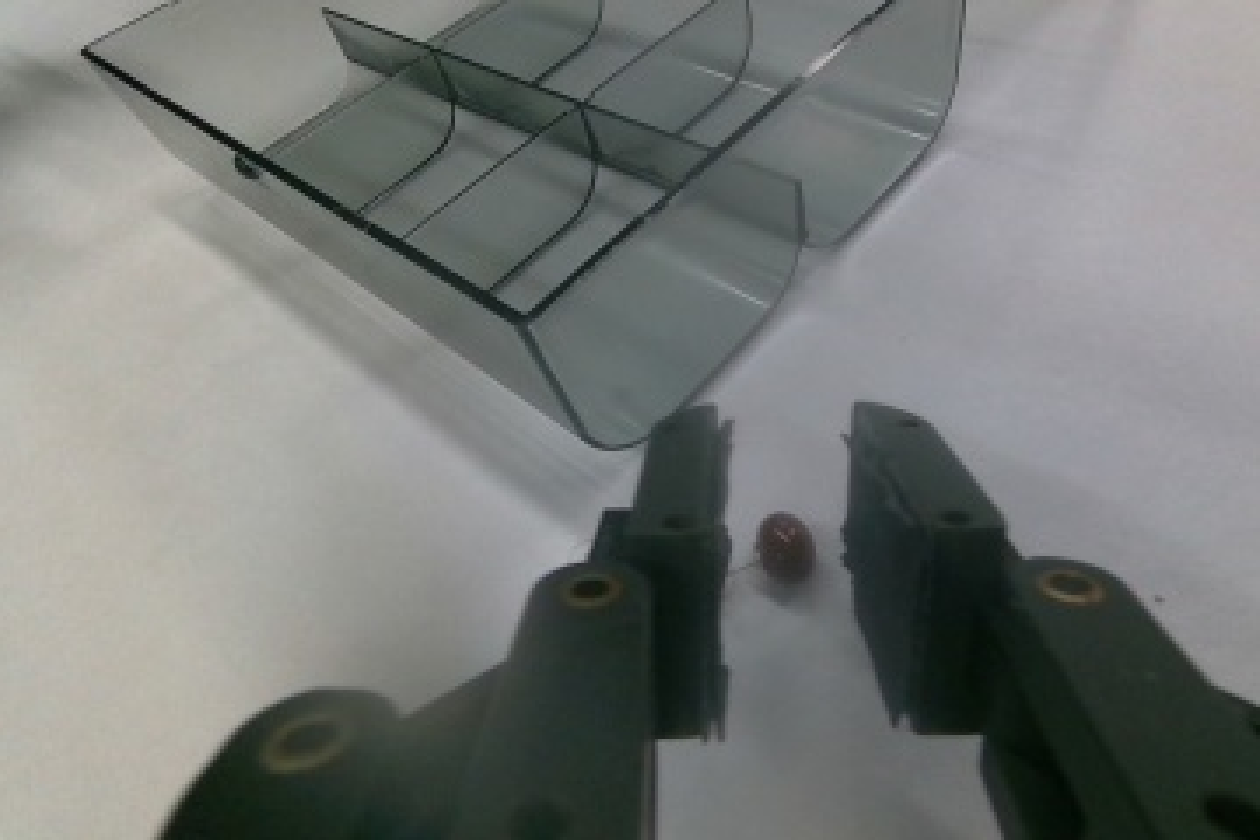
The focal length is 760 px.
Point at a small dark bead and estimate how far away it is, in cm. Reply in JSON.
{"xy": [785, 540], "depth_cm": 12.2}
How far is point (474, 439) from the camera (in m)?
0.153
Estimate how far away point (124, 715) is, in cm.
13.1
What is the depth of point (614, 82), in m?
0.176
